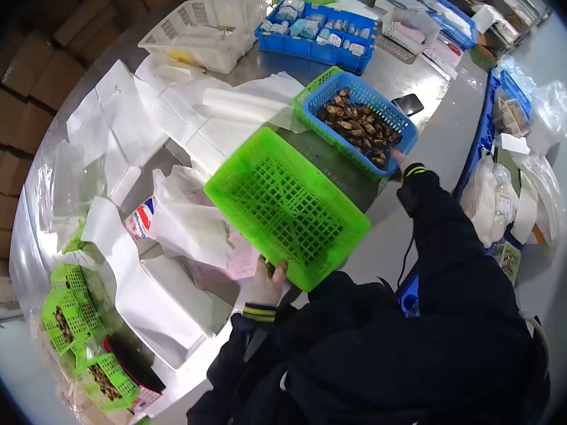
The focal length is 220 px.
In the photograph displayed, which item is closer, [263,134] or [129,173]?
[263,134]

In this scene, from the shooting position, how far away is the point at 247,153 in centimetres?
51.2

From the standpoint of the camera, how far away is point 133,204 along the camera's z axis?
2.203 ft

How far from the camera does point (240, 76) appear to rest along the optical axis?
0.677 metres

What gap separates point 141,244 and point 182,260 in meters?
0.156

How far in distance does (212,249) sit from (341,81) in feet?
2.071

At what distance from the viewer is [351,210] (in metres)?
0.495

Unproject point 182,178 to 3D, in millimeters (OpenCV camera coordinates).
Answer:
(-314, -104, 623)

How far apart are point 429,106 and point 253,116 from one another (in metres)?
0.693

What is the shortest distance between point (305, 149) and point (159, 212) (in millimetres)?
471

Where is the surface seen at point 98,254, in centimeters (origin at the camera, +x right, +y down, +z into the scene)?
(-72.3, 16.5, 60.7)

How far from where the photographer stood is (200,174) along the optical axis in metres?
0.602

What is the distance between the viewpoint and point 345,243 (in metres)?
0.511

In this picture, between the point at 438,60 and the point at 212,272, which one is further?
the point at 438,60

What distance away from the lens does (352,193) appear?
62.4cm

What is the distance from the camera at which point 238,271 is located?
59.6cm

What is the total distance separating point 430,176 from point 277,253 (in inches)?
16.47

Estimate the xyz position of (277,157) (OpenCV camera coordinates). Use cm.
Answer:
(-1.6, -15.0, 58.7)

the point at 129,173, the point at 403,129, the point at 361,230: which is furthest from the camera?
the point at 129,173

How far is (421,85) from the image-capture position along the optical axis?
2.137 ft

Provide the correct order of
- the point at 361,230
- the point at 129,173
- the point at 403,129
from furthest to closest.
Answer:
the point at 129,173 > the point at 403,129 > the point at 361,230

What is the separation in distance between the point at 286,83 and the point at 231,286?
2.222ft
